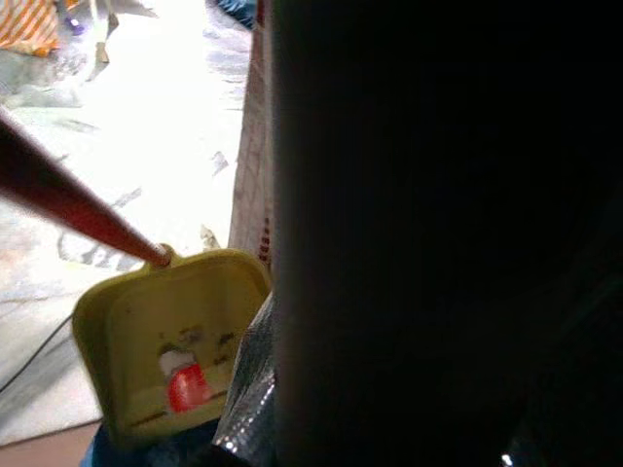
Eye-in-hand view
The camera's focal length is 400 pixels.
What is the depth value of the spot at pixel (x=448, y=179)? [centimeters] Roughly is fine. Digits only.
5

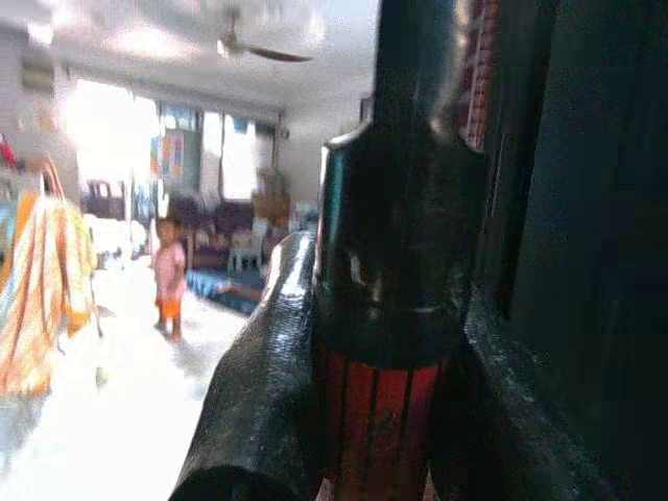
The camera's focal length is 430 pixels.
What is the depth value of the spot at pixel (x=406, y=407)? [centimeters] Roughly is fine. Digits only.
6

